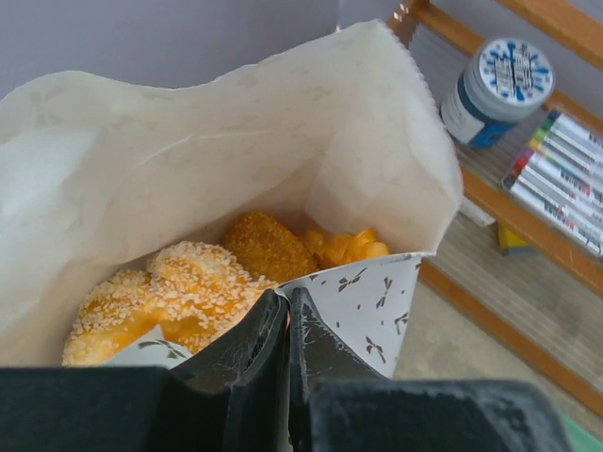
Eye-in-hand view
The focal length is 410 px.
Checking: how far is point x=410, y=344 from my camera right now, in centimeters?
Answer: Roughly 46.4 centimeters
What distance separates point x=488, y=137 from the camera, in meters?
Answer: Roughly 0.343 meters
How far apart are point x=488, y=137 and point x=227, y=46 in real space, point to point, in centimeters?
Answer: Roughly 26.5 centimeters
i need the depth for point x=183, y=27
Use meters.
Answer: Roughly 0.339 meters
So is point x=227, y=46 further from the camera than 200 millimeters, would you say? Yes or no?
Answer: Yes
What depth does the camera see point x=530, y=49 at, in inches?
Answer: Roughly 12.2 inches
